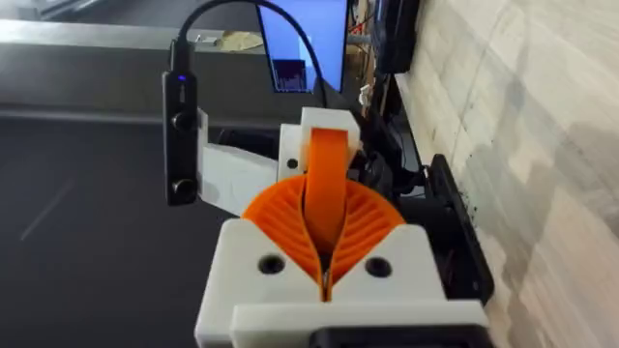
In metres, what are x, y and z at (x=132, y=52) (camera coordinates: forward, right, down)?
(2.912, -1.489, -0.957)

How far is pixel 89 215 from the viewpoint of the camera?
7.684 feet

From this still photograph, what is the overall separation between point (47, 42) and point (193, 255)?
2.231 meters

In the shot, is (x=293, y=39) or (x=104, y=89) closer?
(x=293, y=39)

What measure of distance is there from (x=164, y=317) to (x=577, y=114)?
6.799 feet

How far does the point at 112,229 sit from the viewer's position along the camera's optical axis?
7.442ft

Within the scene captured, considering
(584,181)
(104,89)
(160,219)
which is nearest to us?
(584,181)

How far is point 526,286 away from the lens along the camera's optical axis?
274mm

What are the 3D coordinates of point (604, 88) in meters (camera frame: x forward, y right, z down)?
(0.210, 0.174, -0.048)

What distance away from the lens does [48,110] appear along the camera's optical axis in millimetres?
3029

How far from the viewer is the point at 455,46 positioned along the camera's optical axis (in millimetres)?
450

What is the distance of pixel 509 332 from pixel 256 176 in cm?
24.6

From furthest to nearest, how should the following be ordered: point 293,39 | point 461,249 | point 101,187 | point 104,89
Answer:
point 104,89 > point 101,187 > point 293,39 > point 461,249

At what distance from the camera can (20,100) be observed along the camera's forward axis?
9.796 ft

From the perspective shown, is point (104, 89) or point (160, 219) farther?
point (104, 89)

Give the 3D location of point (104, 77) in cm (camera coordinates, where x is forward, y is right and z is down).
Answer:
(297.1, -175.6, -76.5)

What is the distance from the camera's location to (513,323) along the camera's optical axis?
28.9 cm

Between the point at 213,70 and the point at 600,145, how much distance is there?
11.107 feet

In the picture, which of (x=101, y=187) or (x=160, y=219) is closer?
(x=160, y=219)

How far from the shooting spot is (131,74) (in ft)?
9.786

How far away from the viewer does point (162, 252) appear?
2158mm

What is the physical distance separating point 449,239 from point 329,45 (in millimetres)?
1516

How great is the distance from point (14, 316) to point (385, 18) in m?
2.312
